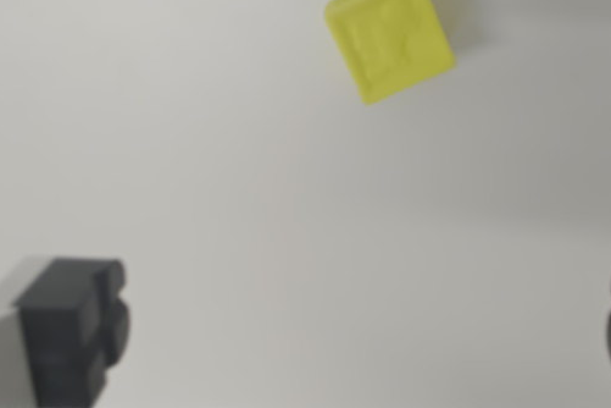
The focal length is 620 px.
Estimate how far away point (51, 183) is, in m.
0.396
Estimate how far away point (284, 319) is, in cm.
42.1
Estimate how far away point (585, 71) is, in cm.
37.2
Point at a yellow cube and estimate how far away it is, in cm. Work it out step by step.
Pixel: (384, 26)
Opposite edges: (342, 55), (436, 14)
Apparent size = sqrt((436 - 342)^2 + (55 - 14)^2) = 103 px
True size ≈ 5.3 cm
Depth = focal length * true size / apparent size = 620 * 5.3 / 103 = 31.9 cm
